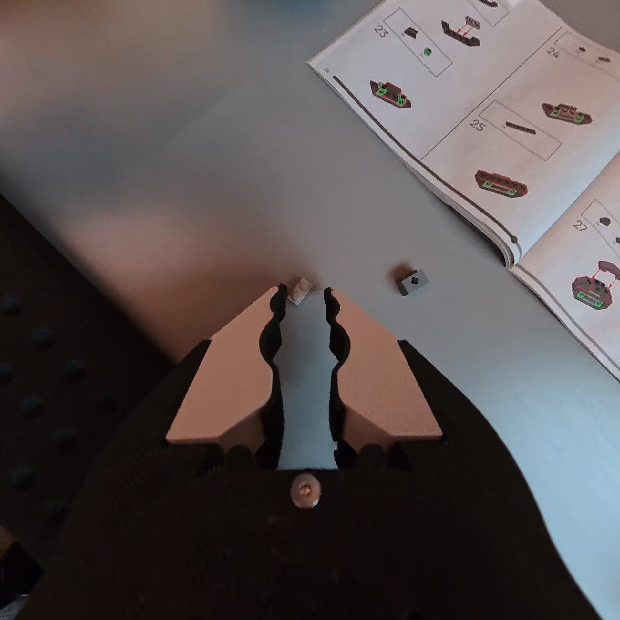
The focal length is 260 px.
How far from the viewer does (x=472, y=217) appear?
0.168 metres

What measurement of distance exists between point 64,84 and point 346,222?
7.51 inches

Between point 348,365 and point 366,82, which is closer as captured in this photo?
point 348,365

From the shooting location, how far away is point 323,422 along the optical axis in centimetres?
15.5

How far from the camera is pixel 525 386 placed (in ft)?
0.555

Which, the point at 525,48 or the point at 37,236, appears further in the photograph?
the point at 525,48

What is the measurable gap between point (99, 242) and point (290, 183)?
0.118 meters

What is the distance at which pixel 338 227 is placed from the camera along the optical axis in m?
0.167

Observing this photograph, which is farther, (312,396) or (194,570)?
(312,396)

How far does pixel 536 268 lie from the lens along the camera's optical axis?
0.577ft

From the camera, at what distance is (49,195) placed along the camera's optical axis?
0.151 meters

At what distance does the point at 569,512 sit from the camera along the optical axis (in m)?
0.164

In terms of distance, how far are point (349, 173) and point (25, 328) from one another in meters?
0.195

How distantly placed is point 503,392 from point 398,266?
0.105 m

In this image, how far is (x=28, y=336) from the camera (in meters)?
0.123

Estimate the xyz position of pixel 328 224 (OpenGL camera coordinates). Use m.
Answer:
(0.012, 0.055, -0.167)

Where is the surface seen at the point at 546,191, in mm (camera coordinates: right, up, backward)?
(155, 78, -171)
